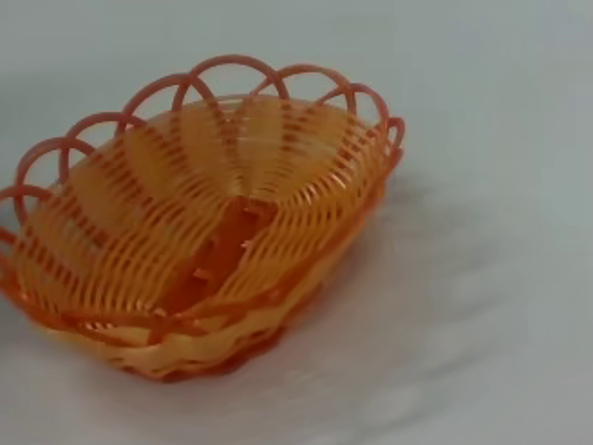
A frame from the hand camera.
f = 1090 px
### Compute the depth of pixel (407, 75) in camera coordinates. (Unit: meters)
About 0.530 meters.

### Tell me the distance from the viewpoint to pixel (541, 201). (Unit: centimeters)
It's 42.3 centimeters away.

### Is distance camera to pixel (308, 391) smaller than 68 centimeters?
yes

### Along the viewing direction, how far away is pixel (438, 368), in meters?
I'd estimate 0.345 meters.

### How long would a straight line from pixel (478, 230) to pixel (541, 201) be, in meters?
Somewhere around 0.031 meters.

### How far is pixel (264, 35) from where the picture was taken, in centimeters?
Approximately 58.9 centimeters.

